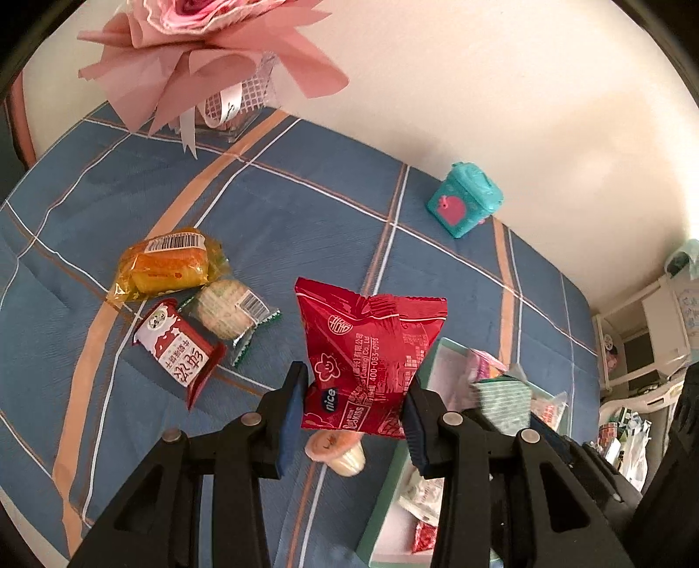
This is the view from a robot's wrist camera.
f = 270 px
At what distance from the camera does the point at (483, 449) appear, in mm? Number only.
61
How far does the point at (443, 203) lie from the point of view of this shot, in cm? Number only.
34.6
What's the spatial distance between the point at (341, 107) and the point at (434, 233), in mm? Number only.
251
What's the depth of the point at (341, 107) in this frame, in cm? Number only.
34.9
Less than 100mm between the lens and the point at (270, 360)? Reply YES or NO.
NO
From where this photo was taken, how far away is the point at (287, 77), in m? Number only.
0.310
